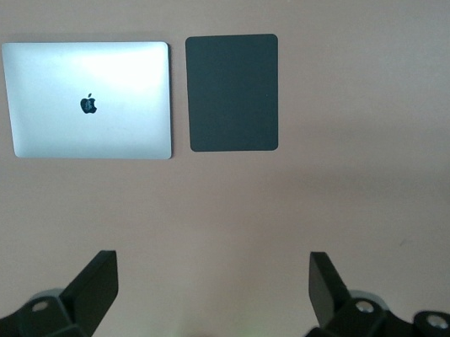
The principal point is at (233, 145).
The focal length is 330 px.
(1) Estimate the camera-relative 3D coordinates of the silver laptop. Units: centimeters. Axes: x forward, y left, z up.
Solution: (59.9, 27.2, 8.4)
